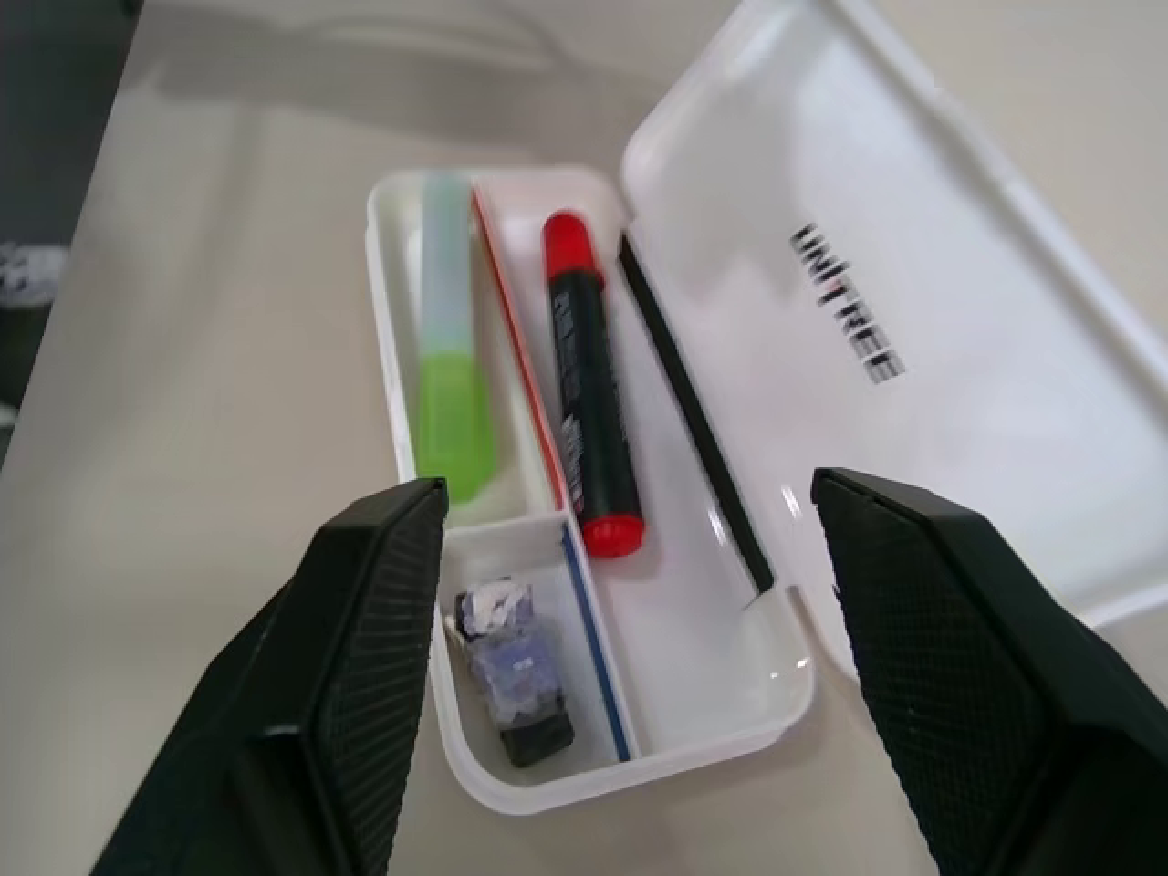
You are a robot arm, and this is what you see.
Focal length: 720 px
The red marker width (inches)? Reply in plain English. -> 0.7 inches, roughly.
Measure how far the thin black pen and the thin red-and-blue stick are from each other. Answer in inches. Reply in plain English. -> 2.2 inches
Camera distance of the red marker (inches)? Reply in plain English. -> About 8.3 inches.
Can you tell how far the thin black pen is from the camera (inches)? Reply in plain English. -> 8.6 inches from the camera.
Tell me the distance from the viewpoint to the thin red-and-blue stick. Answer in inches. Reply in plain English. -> The thin red-and-blue stick sits about 8.4 inches away.
